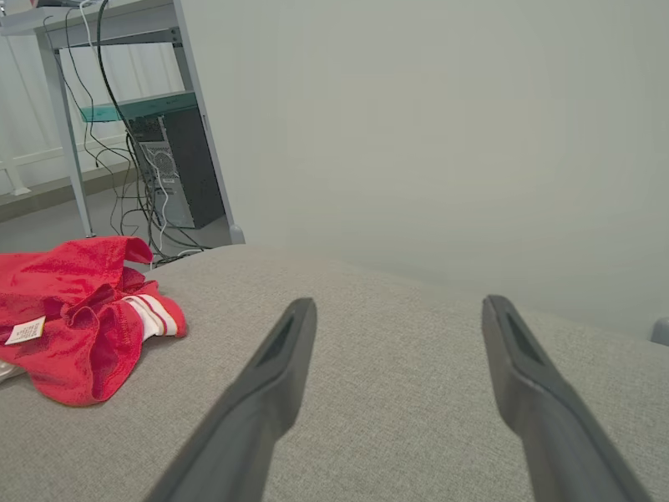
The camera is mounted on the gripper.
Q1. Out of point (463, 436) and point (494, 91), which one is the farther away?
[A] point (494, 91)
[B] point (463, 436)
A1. A

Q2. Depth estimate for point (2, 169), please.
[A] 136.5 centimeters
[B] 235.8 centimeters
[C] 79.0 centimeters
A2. B

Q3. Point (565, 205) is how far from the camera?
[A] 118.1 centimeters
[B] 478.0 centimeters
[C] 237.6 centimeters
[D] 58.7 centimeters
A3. D

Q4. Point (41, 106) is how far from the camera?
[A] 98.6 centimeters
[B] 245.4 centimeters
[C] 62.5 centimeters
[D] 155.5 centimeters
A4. B

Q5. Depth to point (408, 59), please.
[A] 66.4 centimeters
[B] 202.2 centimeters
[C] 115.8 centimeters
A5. A

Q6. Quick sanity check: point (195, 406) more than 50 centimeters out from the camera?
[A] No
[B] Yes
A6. A

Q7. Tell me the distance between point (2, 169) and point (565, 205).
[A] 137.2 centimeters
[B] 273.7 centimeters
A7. B

